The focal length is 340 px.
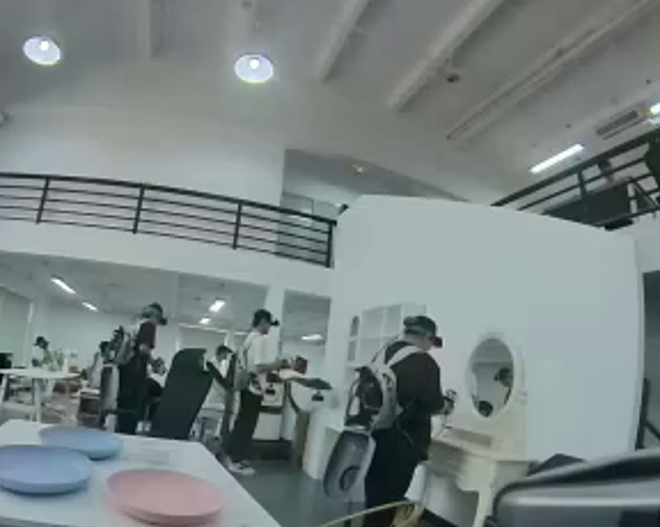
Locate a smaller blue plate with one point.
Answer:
(81, 445)

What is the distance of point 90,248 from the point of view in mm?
4106

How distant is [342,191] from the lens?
722.9 cm

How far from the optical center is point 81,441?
2.263ft

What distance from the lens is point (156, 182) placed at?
4912 millimetres

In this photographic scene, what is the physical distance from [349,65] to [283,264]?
146.57 inches

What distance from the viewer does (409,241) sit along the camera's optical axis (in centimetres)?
392.1

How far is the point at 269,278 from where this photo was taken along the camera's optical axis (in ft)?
16.573

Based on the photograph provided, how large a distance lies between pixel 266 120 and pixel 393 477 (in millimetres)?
5626

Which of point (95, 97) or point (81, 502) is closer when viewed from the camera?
point (81, 502)

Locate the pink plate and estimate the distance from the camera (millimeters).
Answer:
[166,498], 524 millimeters

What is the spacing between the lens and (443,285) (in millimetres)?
3314

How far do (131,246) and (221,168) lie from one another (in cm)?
191.3

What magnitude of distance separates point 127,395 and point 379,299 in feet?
9.545

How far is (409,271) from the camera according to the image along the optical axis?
3794mm

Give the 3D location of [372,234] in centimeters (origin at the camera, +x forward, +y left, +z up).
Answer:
(461.3, -52.6, 35.7)

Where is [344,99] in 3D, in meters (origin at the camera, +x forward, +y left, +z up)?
(6.597, -0.383, 2.974)

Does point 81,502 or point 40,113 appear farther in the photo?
point 40,113
